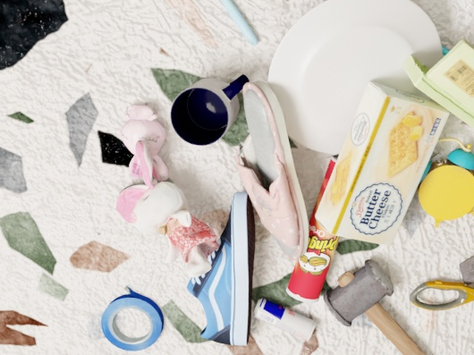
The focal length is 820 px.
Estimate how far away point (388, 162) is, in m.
1.08
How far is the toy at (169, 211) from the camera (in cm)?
115.1
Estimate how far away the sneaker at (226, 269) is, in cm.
120.3
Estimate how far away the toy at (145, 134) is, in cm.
116.8
